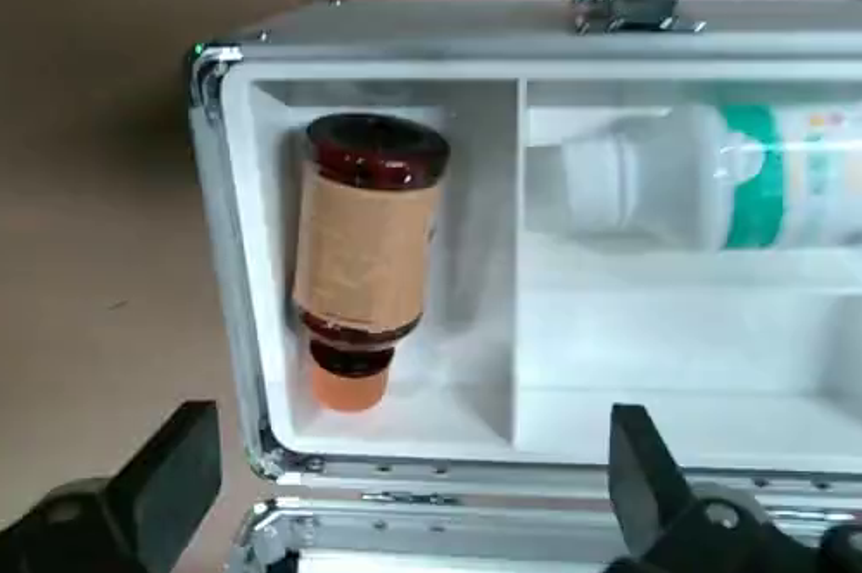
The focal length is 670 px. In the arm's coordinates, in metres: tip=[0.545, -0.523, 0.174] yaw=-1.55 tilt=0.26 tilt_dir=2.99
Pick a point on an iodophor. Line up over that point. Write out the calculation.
Iodophor: pixel (367, 242)
Going straight down, the gripper lands at: (447, 241)
Error right in the picture ≈ -0.021 m
Error up in the picture ≈ 0.018 m
Picture right, in the arm's axes = (cos(yaw), sin(yaw)) = (cos(-1.55), sin(-1.55)) = (0.021, -1.000)
Picture up, in the arm's axes = (-sin(yaw), cos(yaw)) = (1.000, 0.021)
Move = error right · picture right + error up · picture up = -0.021 · (0.021, -1.000) + 0.018 · (1.000, 0.021) = (0.018, 0.021) m
Target = tip + move = (0.545, -0.523) + (0.018, 0.021) = (0.563, -0.502) m
Length of the move = √(0.018² + 0.021²) = 0.028 m
Lined up before the move (within 0.02 m)? 0.028 ≥ 0.02, so no
